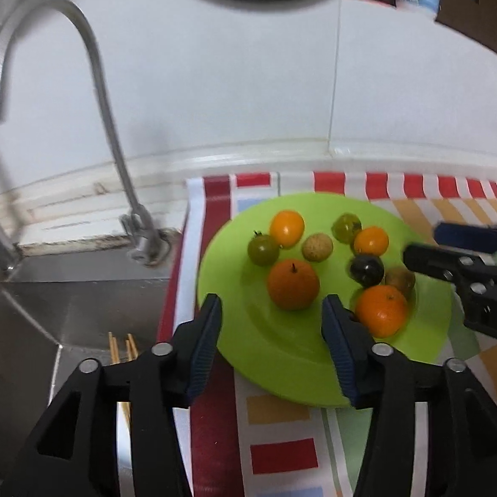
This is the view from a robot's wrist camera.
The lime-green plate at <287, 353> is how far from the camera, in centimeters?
16.7 centimeters.
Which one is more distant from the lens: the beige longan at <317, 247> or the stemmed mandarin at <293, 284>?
The beige longan is further away.
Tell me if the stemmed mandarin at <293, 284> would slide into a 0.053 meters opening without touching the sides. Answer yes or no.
Yes
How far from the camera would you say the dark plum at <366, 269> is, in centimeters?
19.9 centimeters or so.
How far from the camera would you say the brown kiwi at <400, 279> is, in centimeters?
The depth is 19.0 centimeters.
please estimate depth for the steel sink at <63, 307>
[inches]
8.4 inches.
